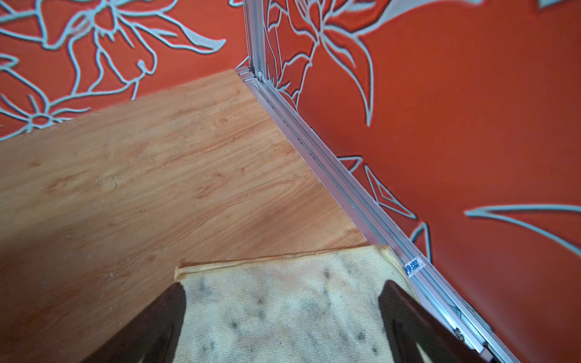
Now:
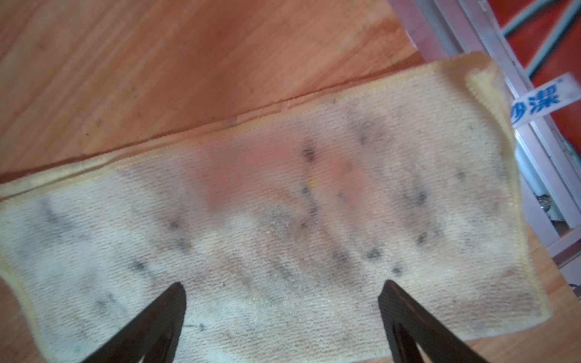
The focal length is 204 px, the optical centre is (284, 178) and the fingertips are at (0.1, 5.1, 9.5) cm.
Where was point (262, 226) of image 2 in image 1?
[303, 310]
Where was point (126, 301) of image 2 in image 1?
[220, 349]
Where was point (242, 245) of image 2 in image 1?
[292, 319]
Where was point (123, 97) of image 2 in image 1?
[251, 239]
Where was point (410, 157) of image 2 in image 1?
[371, 283]
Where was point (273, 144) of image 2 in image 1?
[311, 268]
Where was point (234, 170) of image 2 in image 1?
[294, 277]
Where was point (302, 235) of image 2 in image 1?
[323, 318]
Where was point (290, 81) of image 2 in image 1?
[318, 244]
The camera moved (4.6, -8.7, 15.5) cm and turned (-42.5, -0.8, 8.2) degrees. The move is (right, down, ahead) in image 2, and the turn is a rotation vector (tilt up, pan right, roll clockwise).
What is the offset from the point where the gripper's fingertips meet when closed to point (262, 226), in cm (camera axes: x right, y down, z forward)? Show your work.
Match in image 1: (303, 310)
Lens distortion: small, but non-square pixels can throw off triangulation
Depth by eye ≈ 12.1 cm
Right of the camera = (x − centre x) × depth ÷ focal length = (262 − 284) × 12.1 ÷ 204 = -1.3 cm
Down from the camera = (y − centre y) × depth ÷ focal length = (226 − 178) × 12.1 ÷ 204 = 2.8 cm
From the fingertips = (right, down, depth) − fingertips = (-1.3, 2.8, 12.1) − (0.1, 5.1, 9.5) = (-1.4, -2.3, 2.6) cm
Would closing now pinch that exact spot? no
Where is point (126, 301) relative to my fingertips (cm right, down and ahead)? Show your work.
Match in image 1: (220, 349)
Lens distortion: small
Corrected for the turn = (220, 349) rotated by (42.5, 0.8, -8.2) degrees = (248, 174)
Disparity in y = 174 − 301 = -127 px
Pixels from centre = 174 − 178 = -4 px
Depth = (focal length × move down − pixels from centre × move ahead) ÷ disparity = (204 × (-8.7) − (-4) × 15.5) ÷ (-127) = (-1774.8 − (-62)) ÷ (-127) = -1712.8 ÷ (-127) = 13.5 cm
Right of the camera ≈ -10.6 cm
Down from the camera ≈ 7.7 cm
From the fingertips = (right, down, depth) − fingertips = (-10.6, 7.7, 13.5) − (0.1, 5.1, 9.5) = (-10.7, 2.6, 4.0) cm
Would closing now pinch that exact spot? no
